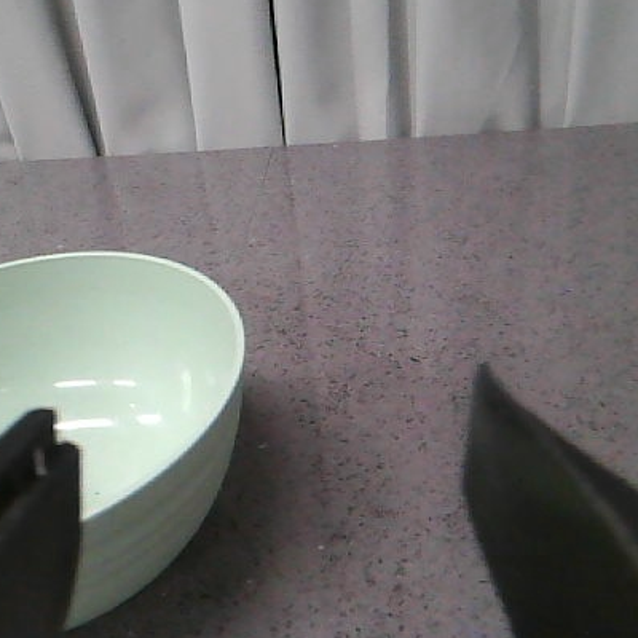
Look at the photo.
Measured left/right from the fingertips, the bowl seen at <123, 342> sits 7 centimetres left.
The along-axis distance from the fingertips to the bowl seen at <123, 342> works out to 27 centimetres.
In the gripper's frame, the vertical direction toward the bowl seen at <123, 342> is down.
